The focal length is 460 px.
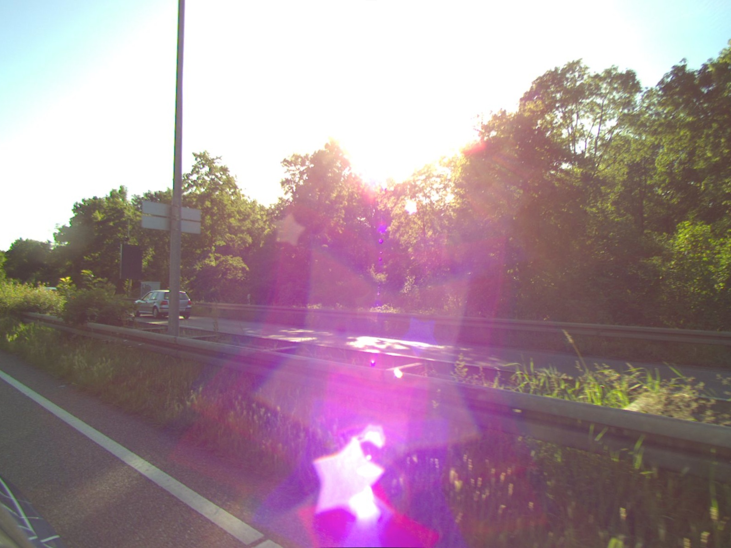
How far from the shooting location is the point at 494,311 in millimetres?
18151

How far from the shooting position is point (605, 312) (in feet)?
47.9

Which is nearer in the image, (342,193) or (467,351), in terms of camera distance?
(467,351)

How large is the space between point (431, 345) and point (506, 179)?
6.76 metres

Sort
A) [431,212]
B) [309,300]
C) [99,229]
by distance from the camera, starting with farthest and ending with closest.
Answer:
[99,229] → [431,212] → [309,300]

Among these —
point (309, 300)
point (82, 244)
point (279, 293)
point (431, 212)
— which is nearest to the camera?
point (309, 300)

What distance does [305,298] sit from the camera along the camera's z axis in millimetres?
27262

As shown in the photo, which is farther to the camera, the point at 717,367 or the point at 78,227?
the point at 78,227

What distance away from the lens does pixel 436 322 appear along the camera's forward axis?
51.1 ft

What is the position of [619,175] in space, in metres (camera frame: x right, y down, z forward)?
(20.99, -7.90, 37.19)

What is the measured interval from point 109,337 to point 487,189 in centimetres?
1326

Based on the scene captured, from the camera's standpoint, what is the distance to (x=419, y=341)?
48.9ft

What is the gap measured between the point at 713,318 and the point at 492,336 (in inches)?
251

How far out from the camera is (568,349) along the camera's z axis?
12.2 meters

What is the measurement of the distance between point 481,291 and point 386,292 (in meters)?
7.87

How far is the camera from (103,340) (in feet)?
28.9

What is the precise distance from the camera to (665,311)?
44.9ft

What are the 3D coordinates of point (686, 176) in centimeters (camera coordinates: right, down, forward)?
(3042, -903, 4254)

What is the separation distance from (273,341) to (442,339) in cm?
537

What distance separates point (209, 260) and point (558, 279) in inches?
1331

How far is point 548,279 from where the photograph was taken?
56.4ft

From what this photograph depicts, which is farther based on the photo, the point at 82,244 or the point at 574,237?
the point at 82,244

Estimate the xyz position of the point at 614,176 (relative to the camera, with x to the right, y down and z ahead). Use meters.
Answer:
(19.83, -7.58, 35.82)
